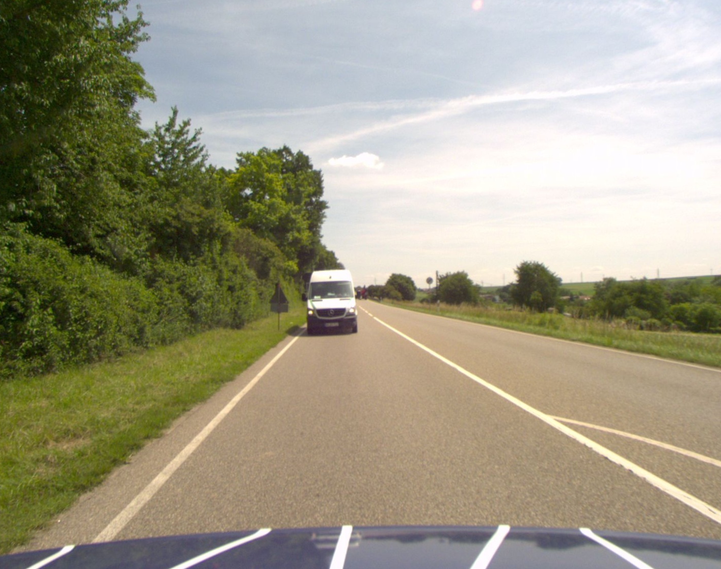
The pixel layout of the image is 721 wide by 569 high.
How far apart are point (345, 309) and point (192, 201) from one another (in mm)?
6930

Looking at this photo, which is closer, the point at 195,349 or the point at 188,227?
the point at 195,349

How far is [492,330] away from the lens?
21031 mm

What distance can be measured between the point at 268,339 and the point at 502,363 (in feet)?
27.1

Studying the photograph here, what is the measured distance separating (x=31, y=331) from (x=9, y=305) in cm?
58

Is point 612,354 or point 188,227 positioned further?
point 188,227

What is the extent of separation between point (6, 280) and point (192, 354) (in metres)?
4.97

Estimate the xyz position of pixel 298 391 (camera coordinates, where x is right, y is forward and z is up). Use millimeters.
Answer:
(-1081, 7897, -1841)

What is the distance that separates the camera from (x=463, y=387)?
8.07 meters

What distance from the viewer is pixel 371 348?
45.6 feet

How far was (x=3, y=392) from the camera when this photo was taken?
7.09 m

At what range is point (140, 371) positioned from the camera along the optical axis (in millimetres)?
9664

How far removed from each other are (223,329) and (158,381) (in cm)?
1146

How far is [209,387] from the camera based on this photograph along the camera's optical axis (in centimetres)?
804

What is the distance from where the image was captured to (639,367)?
10.4m

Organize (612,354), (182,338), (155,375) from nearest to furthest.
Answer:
(155,375) < (612,354) < (182,338)

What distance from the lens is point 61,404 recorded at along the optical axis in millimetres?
6559

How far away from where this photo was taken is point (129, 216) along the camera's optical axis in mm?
15200

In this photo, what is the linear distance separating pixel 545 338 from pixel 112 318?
13.9m

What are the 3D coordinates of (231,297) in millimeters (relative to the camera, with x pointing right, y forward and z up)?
(-6274, 22058, -636)

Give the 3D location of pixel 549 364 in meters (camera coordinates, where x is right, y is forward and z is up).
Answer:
(4.22, 10.58, -1.82)

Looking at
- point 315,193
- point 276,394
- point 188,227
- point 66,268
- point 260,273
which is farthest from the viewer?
point 315,193

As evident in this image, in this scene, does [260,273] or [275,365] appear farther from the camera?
[260,273]
